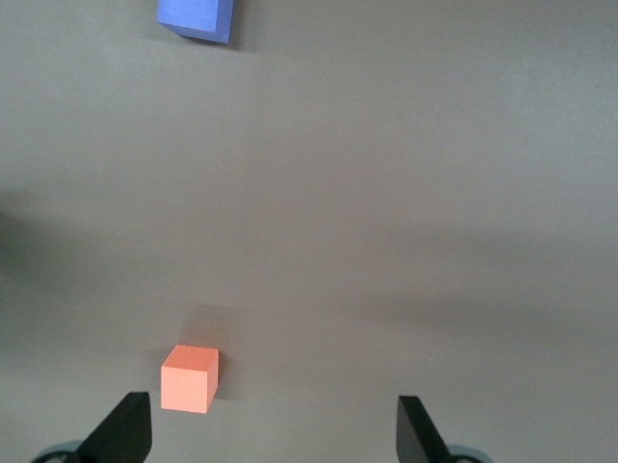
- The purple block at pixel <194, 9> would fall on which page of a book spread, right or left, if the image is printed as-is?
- Left.
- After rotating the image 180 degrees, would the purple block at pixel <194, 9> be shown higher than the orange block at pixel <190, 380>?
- No.
